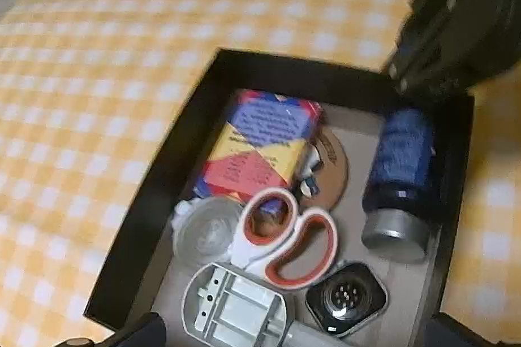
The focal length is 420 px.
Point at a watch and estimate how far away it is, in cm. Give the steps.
Location: (345, 306)
Opposite edges: (315, 319), (376, 279)
Span in the image = sqrt((376 - 315)^2 + (319 - 279)^2) = 73 px
Real span ≈ 4.4 cm
Distance = focal length * real span / span in the image = 420 * 4.4 / 73 = 25.3 cm
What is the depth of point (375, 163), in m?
0.250
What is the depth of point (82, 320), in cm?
27.9
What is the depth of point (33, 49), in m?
0.406
